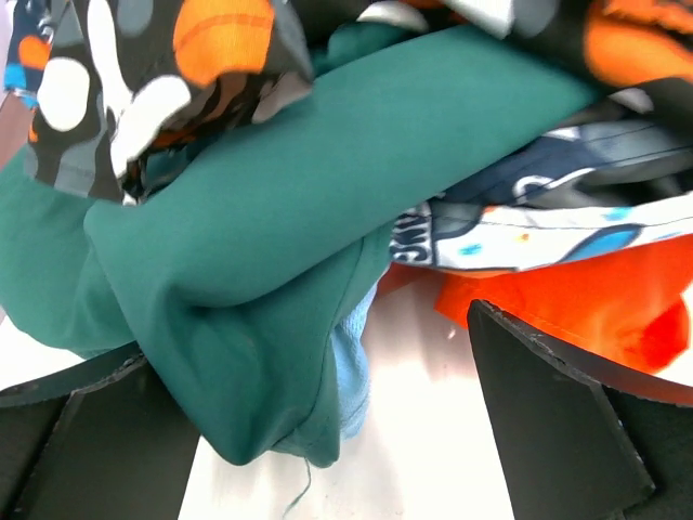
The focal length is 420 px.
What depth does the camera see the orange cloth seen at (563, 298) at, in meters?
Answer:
0.185 meters
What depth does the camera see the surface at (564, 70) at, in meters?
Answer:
0.118 meters
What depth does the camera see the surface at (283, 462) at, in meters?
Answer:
0.201 meters
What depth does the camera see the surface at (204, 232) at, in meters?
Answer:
0.097 meters
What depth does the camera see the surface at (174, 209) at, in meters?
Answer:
0.101 meters
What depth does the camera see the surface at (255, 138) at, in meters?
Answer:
0.106 meters
